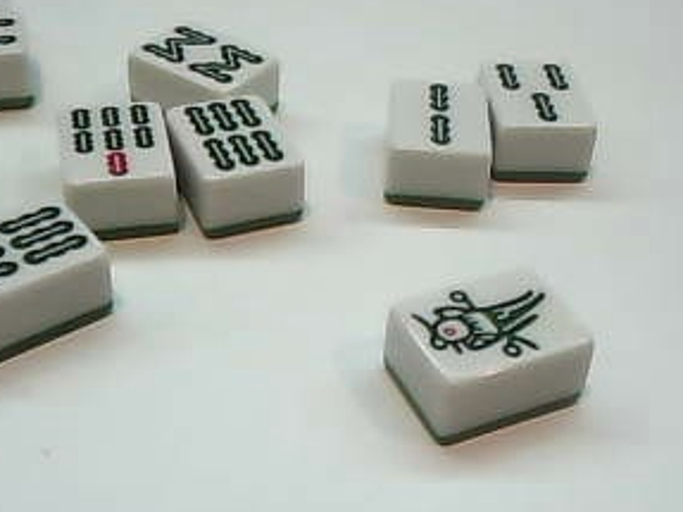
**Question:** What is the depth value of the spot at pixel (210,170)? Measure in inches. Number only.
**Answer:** 13

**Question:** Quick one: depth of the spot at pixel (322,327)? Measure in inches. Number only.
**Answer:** 12

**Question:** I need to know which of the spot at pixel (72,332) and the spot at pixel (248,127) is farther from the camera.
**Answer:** spot at pixel (248,127)

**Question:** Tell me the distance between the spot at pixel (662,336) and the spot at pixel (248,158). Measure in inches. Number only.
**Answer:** 5

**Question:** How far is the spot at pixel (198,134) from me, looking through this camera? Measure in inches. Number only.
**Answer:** 13

